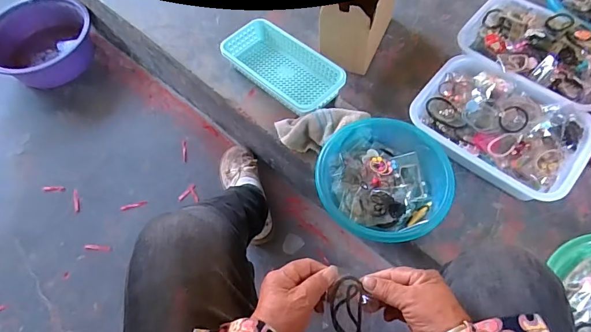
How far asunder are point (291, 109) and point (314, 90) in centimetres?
6.2

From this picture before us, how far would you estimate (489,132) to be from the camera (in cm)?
69.8

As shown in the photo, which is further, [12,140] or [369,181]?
[12,140]

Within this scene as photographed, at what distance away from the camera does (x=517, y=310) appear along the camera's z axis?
396 millimetres

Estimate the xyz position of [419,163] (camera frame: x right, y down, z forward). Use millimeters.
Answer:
(226, -4, 712)

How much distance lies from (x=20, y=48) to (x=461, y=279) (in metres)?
1.27

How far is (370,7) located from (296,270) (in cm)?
50.0

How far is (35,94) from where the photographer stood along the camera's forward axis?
1.06 meters

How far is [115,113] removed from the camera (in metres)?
1.03

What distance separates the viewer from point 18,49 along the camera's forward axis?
1.11m

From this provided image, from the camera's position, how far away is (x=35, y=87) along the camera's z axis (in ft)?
3.47

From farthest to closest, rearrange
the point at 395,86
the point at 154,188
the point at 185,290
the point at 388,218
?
the point at 154,188, the point at 395,86, the point at 388,218, the point at 185,290

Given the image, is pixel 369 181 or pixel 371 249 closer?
pixel 369 181

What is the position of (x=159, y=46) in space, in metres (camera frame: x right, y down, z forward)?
(-0.321, -0.281, 0.921)

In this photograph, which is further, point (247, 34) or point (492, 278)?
point (247, 34)

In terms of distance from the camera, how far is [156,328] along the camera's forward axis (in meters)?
0.39

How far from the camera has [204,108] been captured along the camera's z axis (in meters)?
1.00

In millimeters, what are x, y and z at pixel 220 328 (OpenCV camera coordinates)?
(-76, 166, 399)

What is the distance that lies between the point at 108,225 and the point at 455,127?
30.22 inches

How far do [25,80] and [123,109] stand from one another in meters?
0.28

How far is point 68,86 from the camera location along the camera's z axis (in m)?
1.07

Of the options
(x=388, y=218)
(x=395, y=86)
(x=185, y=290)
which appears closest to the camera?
(x=185, y=290)

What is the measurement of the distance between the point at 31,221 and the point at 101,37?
0.57 meters
